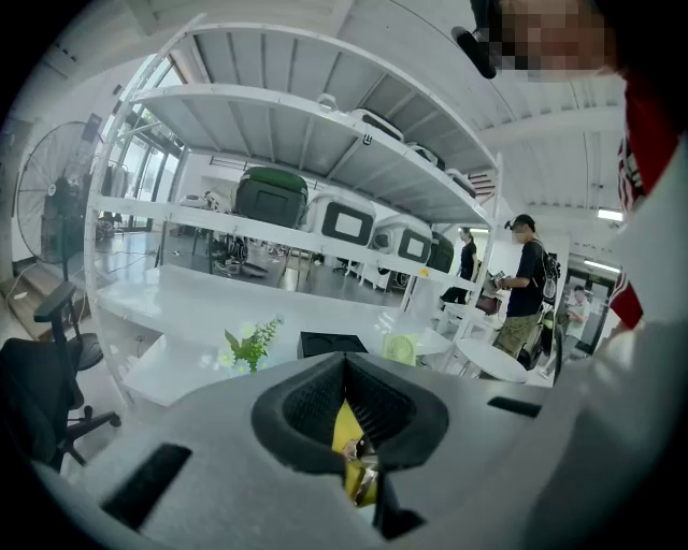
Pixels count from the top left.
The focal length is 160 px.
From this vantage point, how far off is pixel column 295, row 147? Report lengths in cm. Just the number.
65.1

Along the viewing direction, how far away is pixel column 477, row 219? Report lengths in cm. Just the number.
79.4

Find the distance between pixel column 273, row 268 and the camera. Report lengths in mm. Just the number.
2987

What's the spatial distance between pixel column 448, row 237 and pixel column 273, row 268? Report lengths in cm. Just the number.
287.3

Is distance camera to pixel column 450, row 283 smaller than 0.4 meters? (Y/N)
N

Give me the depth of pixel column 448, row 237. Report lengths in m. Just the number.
1.202

